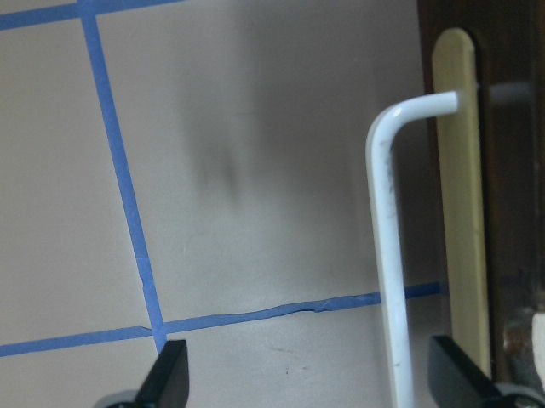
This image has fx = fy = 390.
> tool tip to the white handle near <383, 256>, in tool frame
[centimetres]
right by 2.8; up by 4.0; back by 0.9
